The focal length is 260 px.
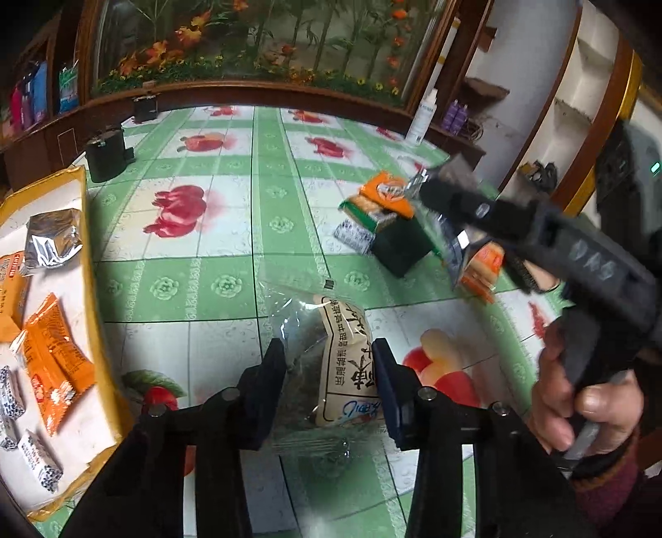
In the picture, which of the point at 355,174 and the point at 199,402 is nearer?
the point at 199,402

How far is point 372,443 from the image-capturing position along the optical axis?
5.00 inches

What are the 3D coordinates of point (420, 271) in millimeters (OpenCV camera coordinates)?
(91, -7, 241)

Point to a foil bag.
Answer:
[52,240]

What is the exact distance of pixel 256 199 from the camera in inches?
9.77

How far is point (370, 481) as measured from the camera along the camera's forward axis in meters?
0.110

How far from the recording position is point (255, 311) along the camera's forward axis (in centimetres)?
16.7

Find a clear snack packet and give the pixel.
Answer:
(344, 331)

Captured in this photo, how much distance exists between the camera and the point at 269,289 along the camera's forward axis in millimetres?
181

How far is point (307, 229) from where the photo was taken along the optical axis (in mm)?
236

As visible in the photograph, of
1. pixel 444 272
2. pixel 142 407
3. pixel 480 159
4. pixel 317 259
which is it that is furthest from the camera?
pixel 480 159

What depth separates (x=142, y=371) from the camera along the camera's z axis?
0.381ft

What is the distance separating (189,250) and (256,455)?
16.0cm

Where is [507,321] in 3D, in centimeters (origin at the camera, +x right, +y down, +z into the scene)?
(20.0, 4.8, 23.1)

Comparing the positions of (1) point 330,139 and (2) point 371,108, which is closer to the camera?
(1) point 330,139

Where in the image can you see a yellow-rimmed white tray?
[89,265]

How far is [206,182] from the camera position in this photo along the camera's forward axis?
9.79 inches

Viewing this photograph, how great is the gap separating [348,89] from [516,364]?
1.392 m

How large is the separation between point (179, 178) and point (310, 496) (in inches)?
12.58

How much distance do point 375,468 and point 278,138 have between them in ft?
1.475
